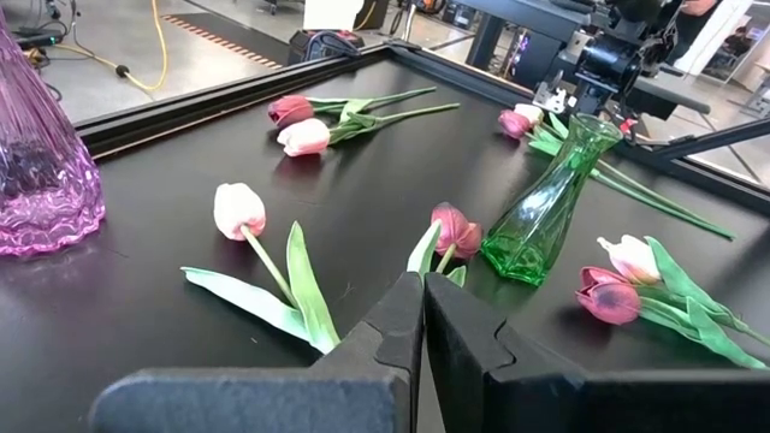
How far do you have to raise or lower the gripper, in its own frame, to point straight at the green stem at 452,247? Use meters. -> Down 0.06 meters.
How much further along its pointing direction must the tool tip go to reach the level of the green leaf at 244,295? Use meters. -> Roughly 0.10 meters.
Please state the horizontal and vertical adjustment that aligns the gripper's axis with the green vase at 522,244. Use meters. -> Right 0.09 meters / down 0.06 meters.
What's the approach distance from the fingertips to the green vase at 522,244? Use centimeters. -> Roughly 18 centimeters.
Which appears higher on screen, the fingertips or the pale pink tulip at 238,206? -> The pale pink tulip at 238,206.
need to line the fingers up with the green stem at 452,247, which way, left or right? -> Right.
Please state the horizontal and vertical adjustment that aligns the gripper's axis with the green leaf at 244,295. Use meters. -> Left 0.09 meters / down 0.06 meters.
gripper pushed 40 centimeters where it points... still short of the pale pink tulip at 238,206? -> No.
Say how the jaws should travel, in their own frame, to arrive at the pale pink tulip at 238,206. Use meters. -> Left 0.11 meters / down 0.02 meters / forward 0.14 meters.
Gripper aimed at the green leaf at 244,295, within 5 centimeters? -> No.
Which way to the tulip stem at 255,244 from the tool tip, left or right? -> Left.
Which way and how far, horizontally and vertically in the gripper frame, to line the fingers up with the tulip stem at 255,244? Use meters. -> Left 0.10 meters / down 0.04 meters.
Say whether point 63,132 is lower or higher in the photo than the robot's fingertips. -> Higher.
